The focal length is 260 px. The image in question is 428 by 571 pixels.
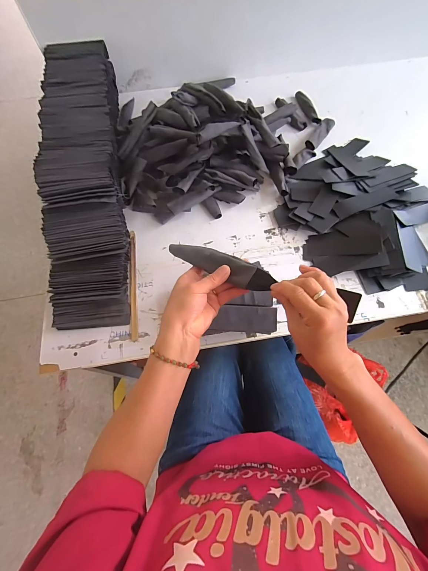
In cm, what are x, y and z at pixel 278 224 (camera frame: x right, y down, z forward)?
(16.2, -15.2, 65.2)

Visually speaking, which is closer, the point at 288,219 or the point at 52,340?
the point at 52,340

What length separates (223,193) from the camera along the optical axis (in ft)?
2.198

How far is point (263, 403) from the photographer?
1.887 ft

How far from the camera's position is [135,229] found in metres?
0.647

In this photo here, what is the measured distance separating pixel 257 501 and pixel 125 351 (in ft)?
1.189

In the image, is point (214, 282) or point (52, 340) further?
point (52, 340)

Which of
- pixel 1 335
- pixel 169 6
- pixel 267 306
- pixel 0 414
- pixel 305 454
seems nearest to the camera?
pixel 305 454

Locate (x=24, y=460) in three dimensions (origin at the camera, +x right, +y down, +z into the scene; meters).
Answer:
(-0.850, 0.785, 1.169)

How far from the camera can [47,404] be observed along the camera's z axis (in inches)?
47.49

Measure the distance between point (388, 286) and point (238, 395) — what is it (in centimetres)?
42.2

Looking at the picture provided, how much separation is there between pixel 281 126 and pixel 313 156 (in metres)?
0.132

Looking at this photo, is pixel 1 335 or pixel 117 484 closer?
pixel 117 484

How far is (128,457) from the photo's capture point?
317 mm

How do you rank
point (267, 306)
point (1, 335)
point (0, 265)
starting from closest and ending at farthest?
point (267, 306)
point (1, 335)
point (0, 265)

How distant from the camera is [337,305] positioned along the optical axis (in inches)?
11.85

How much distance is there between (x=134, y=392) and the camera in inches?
13.56

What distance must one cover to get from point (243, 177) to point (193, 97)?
231 millimetres

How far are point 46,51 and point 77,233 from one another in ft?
1.988

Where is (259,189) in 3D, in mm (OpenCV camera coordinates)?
(120, -254, 687)

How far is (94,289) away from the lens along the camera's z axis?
547mm

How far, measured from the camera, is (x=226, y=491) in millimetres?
288

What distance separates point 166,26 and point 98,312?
0.858 metres
